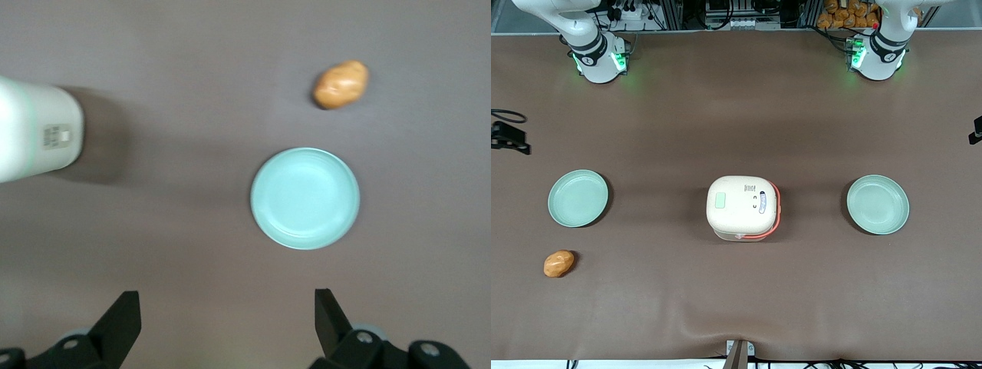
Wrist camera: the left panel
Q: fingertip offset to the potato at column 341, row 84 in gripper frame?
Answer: About 16.0cm right, 17.3cm up and 35.3cm forward.
